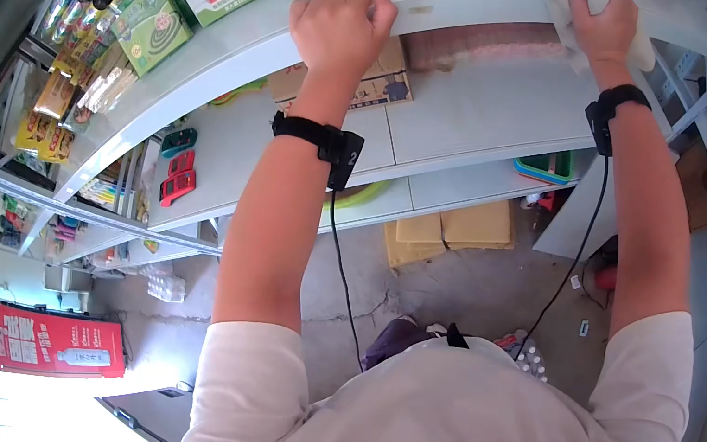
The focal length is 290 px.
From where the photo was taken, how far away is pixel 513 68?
1.819 ft

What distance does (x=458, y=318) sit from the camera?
129.1 cm

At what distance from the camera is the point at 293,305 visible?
0.258 metres

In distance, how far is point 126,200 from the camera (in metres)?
0.783

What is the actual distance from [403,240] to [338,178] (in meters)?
1.044

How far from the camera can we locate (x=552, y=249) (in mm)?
1203

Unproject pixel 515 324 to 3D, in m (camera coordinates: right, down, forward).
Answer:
(0.841, 0.545, 1.243)

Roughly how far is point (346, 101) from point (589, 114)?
31.6 centimetres

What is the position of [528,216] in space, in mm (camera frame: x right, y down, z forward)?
(904, -25, 1271)

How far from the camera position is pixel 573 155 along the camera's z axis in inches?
28.10

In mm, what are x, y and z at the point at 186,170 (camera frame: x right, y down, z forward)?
(-548, -166, 807)

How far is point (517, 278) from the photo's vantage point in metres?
1.293

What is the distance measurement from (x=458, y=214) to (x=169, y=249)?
1.529 m

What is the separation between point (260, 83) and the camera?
0.801 m

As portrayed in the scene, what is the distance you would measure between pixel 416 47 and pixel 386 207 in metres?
0.540

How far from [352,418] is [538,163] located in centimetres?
87.7

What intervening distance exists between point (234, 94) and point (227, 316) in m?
0.847

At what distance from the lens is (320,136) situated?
264mm
